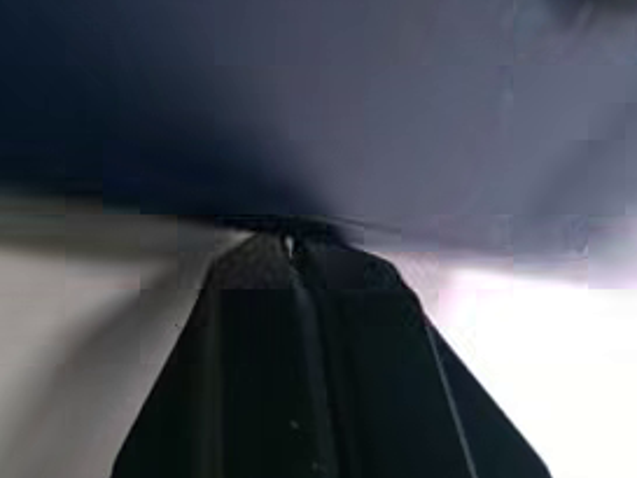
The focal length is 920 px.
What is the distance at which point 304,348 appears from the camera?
69 millimetres

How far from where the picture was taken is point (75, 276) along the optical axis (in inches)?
3.32

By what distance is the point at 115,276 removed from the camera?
0.086 meters

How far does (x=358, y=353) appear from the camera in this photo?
69 mm

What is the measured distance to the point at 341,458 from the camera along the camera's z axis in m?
0.063

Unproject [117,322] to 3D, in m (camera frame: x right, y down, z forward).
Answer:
(-0.020, 0.008, 0.090)

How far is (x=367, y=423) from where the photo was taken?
0.211ft

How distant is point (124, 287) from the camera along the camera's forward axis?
0.286ft

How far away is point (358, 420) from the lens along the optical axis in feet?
0.212

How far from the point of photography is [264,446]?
0.062 meters
